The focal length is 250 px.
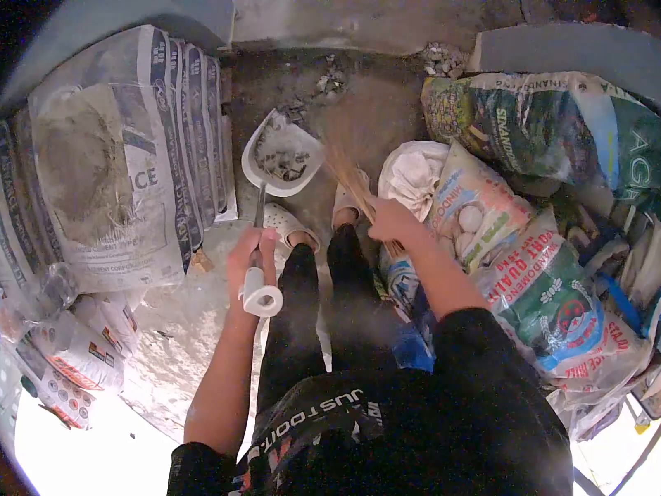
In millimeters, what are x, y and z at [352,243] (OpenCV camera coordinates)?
(82, -17, 942)

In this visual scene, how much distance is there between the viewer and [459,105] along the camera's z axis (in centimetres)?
62.9

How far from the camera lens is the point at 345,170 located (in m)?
0.912

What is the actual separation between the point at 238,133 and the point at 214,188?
0.290m

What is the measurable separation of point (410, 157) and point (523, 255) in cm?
42.8

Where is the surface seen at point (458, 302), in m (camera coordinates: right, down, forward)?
(0.379, 0.158, 0.672)

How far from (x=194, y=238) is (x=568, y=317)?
0.951m

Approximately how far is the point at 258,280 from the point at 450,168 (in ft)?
2.062

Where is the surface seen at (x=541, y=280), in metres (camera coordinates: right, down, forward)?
(0.475, 0.067, 0.423)

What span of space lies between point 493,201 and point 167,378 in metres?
2.493

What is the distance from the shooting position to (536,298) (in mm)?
433

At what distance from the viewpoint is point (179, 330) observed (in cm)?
131.1

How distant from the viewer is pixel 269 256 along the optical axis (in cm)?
33.6

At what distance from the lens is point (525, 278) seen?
44.7 centimetres

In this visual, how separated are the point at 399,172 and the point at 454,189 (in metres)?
0.174

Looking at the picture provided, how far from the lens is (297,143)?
0.861 metres

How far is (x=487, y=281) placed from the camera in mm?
605

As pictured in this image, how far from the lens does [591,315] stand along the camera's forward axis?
1.104 feet
